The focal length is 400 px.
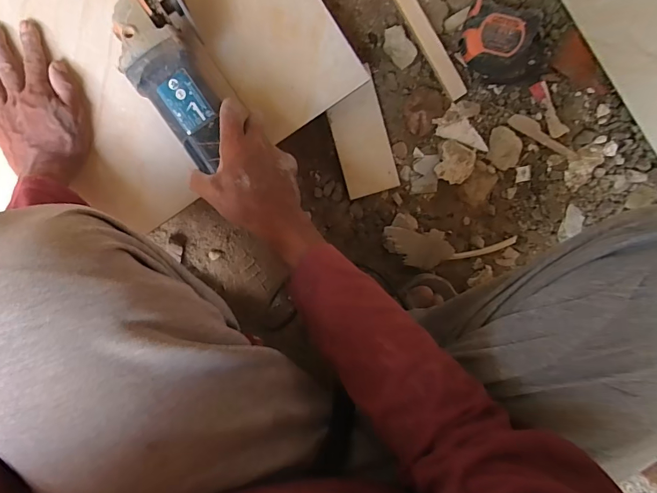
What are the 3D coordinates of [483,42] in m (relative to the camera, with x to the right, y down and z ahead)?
(0.202, -0.270, 0.557)

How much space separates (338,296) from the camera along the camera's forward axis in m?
0.350

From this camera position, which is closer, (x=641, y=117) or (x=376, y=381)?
(x=376, y=381)

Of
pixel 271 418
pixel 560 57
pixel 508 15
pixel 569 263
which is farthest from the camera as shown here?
pixel 560 57

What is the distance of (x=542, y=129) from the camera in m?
0.629

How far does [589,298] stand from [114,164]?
1.596 feet

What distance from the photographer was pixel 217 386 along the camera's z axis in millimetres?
251

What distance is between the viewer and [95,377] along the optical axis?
18.1cm

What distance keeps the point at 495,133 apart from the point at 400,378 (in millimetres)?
438

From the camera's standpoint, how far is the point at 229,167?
38.7 cm

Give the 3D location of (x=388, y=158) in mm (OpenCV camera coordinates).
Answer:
(83, -125, 585)

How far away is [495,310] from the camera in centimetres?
39.4

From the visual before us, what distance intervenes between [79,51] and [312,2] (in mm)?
281

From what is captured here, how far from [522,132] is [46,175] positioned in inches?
24.57

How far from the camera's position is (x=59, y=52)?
439 mm

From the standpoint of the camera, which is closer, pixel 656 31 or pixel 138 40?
pixel 138 40

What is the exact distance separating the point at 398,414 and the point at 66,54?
518 millimetres

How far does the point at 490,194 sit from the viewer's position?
0.644 metres

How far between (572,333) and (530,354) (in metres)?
0.035

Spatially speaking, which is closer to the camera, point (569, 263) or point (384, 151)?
point (569, 263)

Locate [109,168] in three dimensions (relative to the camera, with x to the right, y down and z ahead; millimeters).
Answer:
(-263, -94, 458)

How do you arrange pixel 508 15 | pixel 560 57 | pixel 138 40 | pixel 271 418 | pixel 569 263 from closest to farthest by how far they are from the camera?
pixel 271 418 < pixel 569 263 < pixel 138 40 < pixel 508 15 < pixel 560 57

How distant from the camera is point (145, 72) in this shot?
388 millimetres
